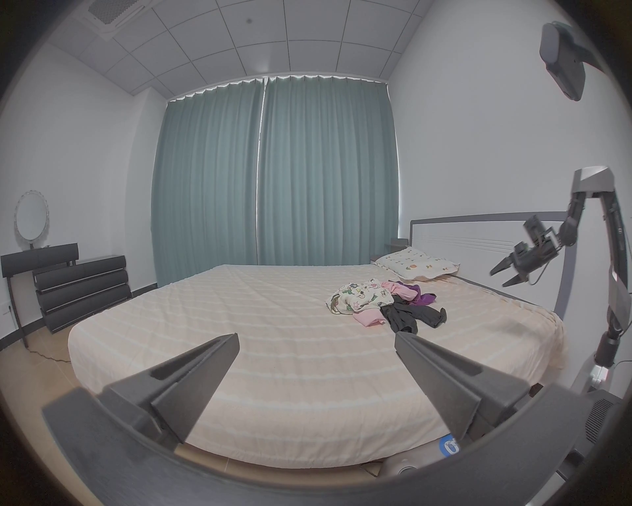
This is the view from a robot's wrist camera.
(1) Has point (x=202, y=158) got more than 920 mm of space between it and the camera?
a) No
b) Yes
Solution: b) Yes
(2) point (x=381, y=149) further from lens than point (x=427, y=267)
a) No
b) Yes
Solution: b) Yes
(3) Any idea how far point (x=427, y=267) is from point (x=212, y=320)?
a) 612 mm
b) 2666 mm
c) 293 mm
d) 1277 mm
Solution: d) 1277 mm
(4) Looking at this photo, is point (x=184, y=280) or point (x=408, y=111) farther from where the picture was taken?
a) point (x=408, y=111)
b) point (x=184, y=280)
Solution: a) point (x=408, y=111)
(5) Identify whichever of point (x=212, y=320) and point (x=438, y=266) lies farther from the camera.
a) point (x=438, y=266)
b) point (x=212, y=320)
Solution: a) point (x=438, y=266)
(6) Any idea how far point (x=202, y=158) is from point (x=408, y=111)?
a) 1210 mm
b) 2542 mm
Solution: b) 2542 mm
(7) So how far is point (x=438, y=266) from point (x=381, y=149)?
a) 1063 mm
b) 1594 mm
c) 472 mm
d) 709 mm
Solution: b) 1594 mm
